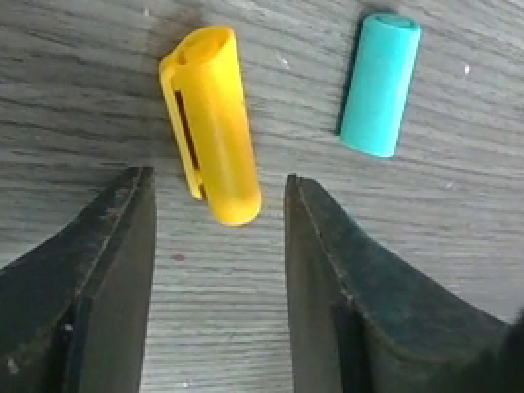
How far away does the small yellow pen cap located at (201, 75) sit from the point where this was shot? Roughly is fine.
Answer: 0.14 m
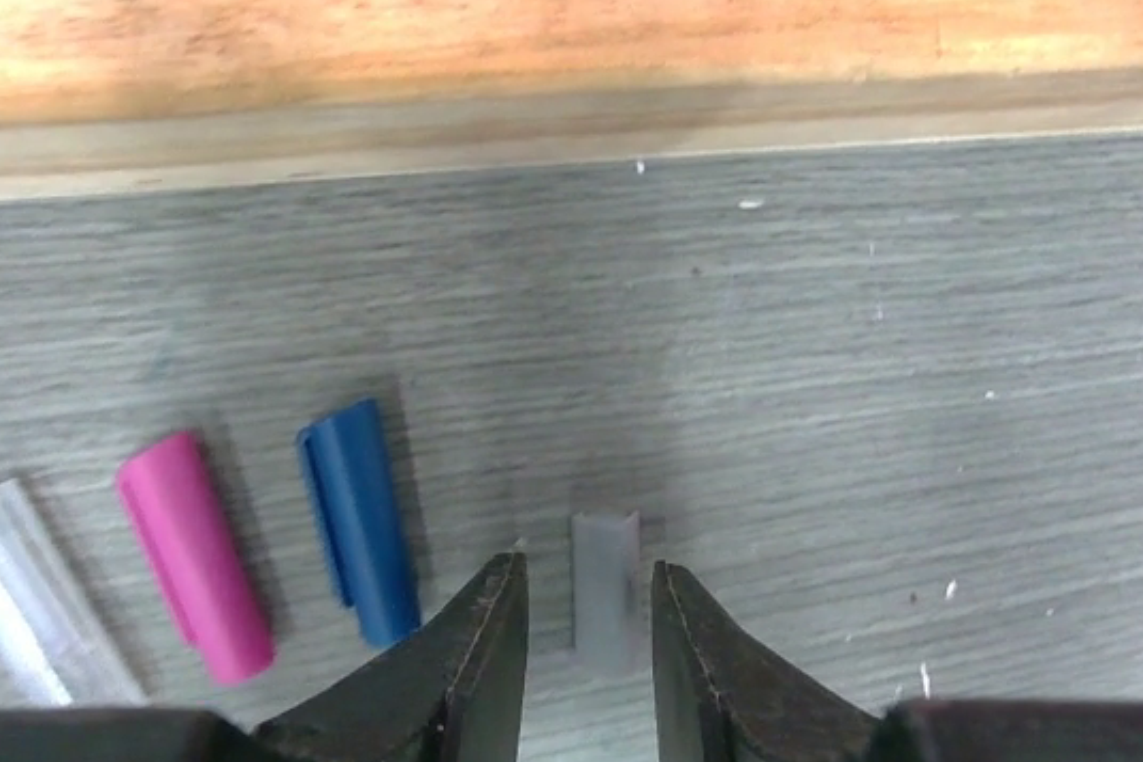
How far away does the pink cap located at (163, 483) sit from the point where this was shot? Roughly is fine.
Answer: 0.13 m
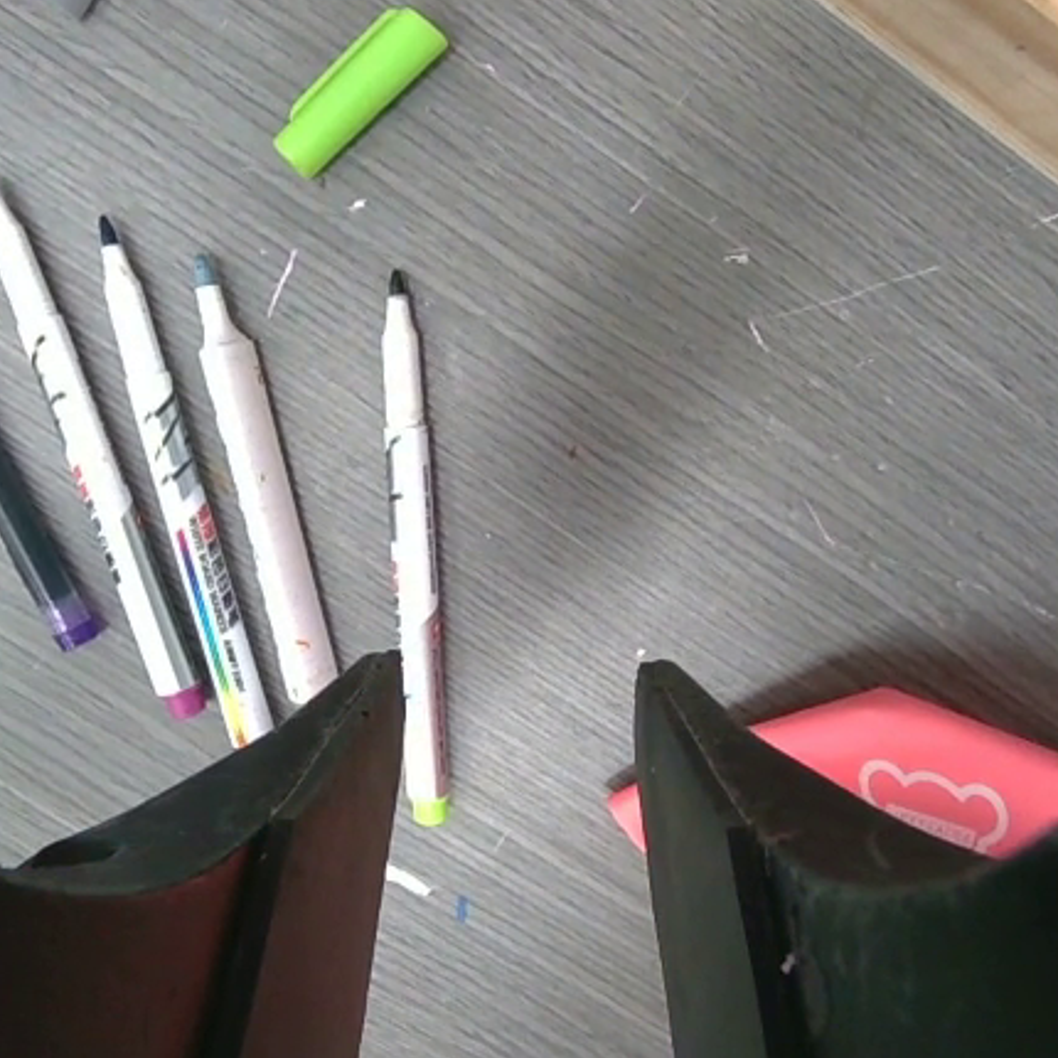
How far away does the whole white-barrelled marker pen located at (409, 478) sit from the point where this was shot? Roughly is fine.
Answer: 0.22 m
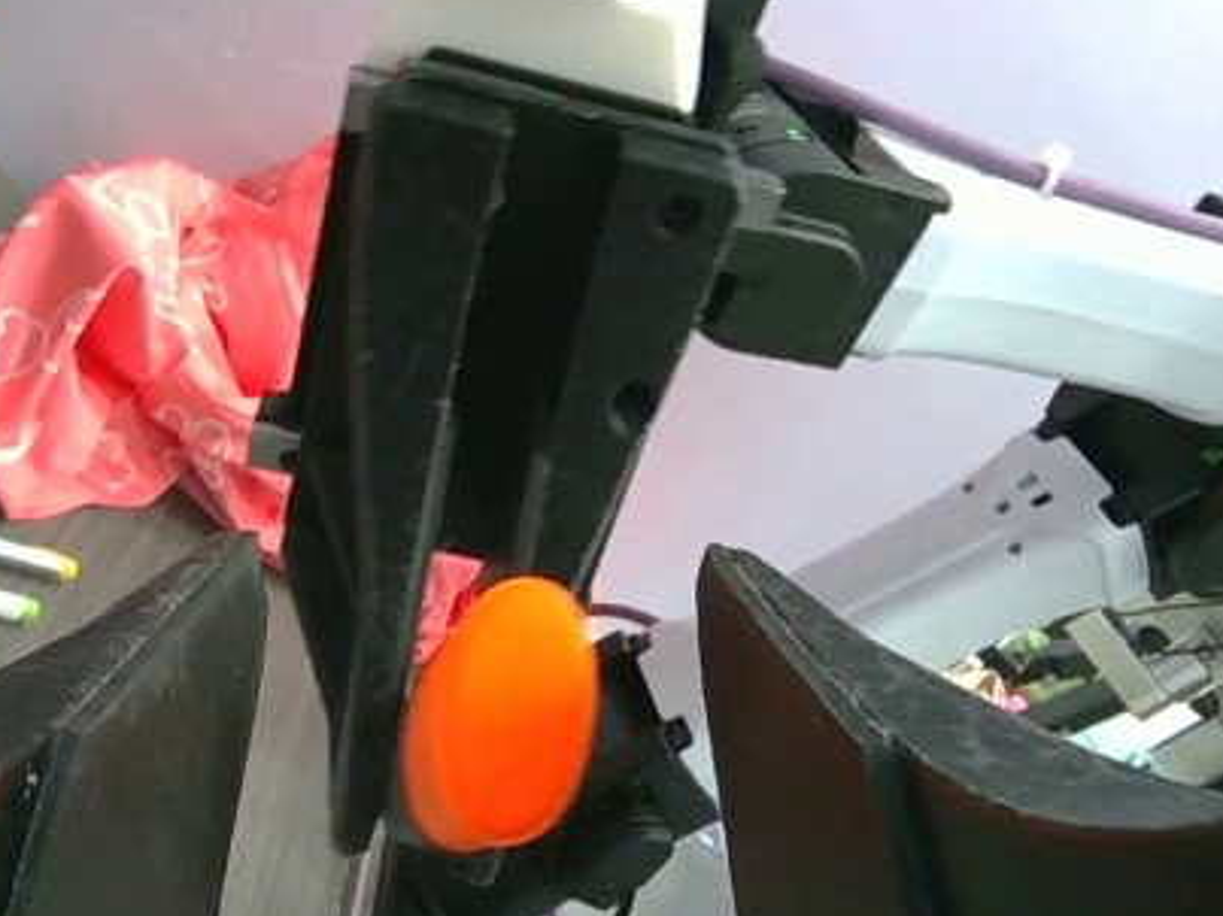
How far away does the orange cap located at (499, 738) sit from the point where this was shot? Roughly is fine.
Answer: 0.12 m
